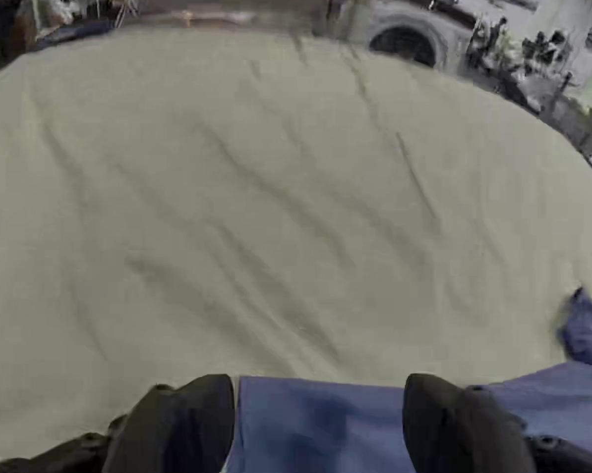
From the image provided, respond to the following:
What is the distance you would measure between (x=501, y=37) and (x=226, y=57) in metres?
1.305

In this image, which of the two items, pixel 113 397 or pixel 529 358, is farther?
pixel 529 358

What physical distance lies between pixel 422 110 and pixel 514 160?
0.187 m

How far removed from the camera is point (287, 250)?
19.4 centimetres

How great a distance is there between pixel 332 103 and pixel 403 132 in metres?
0.097

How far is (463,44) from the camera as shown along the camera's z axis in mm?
952

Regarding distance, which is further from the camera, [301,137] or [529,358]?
[301,137]

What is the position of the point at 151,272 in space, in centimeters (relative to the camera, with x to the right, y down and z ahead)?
(-9.4, 2.2, 16.8)

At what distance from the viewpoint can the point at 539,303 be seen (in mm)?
204

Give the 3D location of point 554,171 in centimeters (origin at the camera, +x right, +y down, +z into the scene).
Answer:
(53.2, -14.7, 41.3)

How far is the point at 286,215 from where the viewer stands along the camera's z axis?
21.1 centimetres

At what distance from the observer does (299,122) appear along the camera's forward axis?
29.0cm

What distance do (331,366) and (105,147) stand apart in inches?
10.69

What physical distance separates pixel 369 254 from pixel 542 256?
23.6 cm

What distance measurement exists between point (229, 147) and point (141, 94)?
0.163 meters

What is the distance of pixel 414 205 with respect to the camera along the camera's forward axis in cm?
24.5

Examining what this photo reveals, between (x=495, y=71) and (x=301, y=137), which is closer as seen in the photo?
(x=301, y=137)

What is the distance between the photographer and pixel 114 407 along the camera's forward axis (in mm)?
119

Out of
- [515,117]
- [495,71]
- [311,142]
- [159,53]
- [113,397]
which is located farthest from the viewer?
[495,71]

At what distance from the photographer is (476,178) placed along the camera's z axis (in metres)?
0.302

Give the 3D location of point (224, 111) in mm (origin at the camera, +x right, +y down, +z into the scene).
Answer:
(-78, -135, 282)

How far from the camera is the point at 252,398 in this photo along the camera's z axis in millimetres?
135

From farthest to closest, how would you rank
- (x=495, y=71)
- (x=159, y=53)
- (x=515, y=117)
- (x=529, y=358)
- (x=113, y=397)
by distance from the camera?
1. (x=495, y=71)
2. (x=515, y=117)
3. (x=159, y=53)
4. (x=529, y=358)
5. (x=113, y=397)
